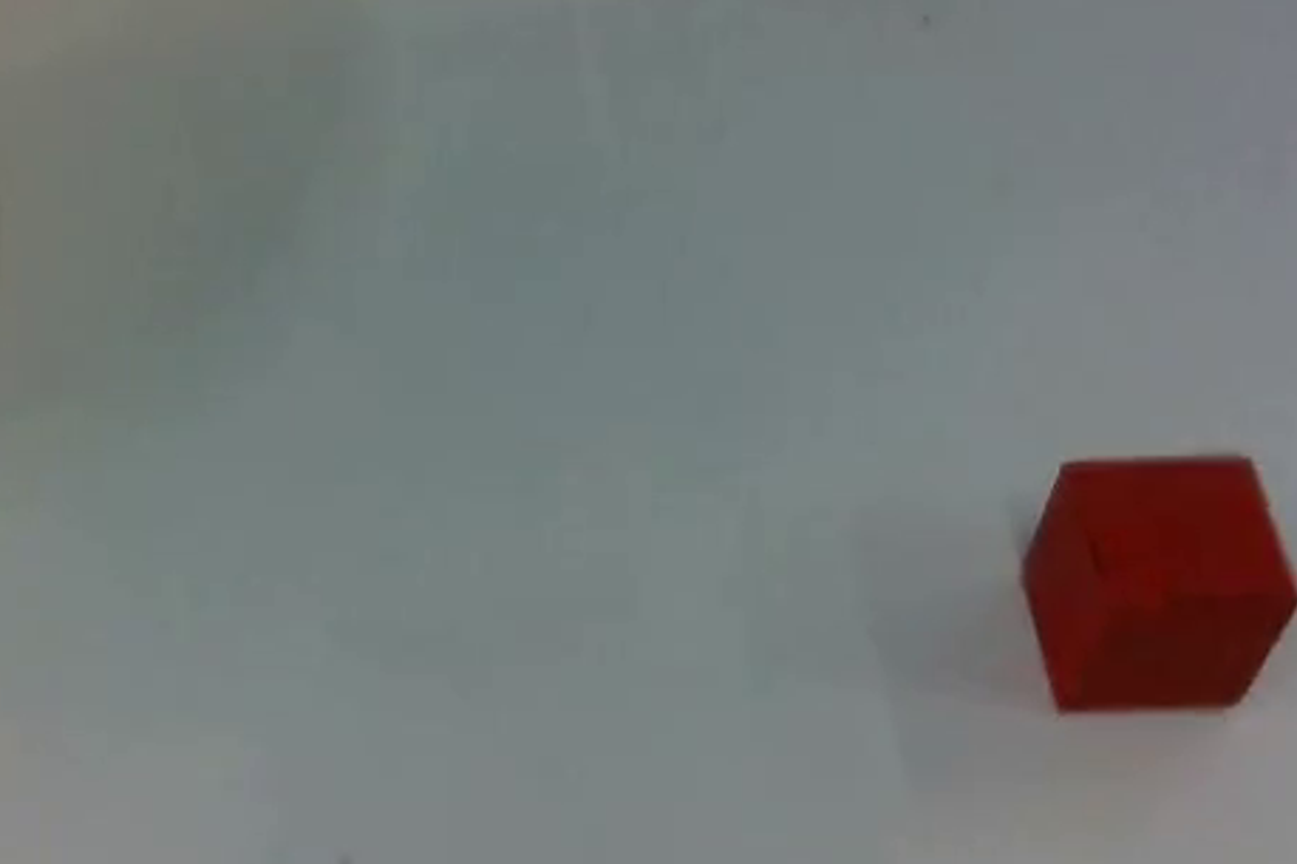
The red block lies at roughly 44.3 cm from the camera.
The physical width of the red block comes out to 7.0 cm.
